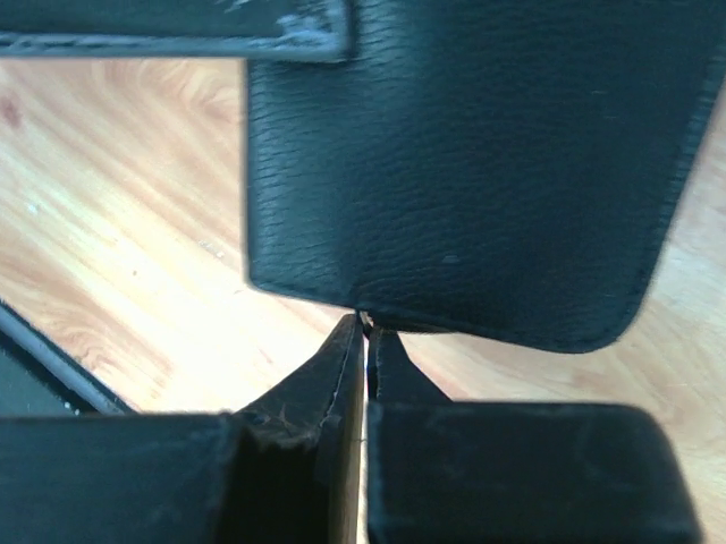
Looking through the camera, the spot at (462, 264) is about 0.12 m away.
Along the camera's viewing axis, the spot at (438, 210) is 0.12 m out.
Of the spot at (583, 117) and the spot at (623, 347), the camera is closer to the spot at (583, 117).
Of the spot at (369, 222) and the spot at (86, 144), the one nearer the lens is the spot at (369, 222).
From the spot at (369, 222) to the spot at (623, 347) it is 0.09 m.
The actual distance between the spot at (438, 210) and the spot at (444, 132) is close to 0.02 m.
